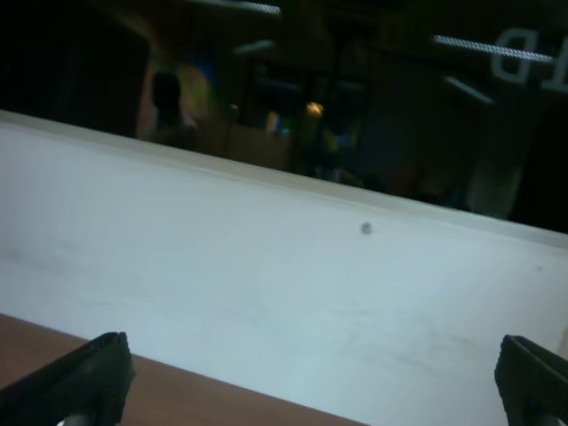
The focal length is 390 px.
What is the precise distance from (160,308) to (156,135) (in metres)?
0.315

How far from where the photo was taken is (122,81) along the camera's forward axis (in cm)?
72.5

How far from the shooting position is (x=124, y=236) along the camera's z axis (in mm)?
725

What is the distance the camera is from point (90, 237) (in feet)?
2.425

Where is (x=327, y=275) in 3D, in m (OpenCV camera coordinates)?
(0.075, 0.105, 0.651)

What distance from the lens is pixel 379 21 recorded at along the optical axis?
62.7 cm

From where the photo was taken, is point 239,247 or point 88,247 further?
point 88,247

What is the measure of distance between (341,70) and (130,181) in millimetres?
425

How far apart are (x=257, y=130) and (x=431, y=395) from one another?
541 mm

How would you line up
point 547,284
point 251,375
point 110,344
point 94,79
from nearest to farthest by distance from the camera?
point 110,344 < point 547,284 < point 251,375 < point 94,79

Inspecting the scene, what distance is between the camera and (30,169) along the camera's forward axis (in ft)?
2.494

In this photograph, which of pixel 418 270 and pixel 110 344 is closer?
pixel 110 344

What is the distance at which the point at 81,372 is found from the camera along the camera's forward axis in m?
0.078

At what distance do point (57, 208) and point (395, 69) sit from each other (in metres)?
0.667

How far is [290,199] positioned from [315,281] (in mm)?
146

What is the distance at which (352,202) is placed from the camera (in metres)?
0.637

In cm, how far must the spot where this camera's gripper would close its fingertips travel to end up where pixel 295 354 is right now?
61.4

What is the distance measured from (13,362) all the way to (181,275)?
0.289 m

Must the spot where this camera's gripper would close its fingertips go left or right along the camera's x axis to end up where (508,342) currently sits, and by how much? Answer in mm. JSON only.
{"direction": "right", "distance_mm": 46}

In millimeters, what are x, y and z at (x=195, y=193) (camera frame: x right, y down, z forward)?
(-154, -35, 693)

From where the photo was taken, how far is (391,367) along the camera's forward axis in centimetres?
63.8

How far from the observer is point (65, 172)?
0.745 meters

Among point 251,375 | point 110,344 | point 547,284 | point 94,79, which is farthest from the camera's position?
point 94,79

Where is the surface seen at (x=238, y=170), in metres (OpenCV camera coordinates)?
(-0.078, -0.073, 0.678)

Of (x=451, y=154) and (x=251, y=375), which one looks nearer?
(x=451, y=154)

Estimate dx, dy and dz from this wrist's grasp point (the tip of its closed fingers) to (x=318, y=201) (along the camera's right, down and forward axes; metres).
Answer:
(0.053, -0.054, 0.553)

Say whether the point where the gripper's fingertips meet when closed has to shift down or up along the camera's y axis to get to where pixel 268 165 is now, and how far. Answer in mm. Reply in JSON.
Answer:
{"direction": "up", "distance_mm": 119}
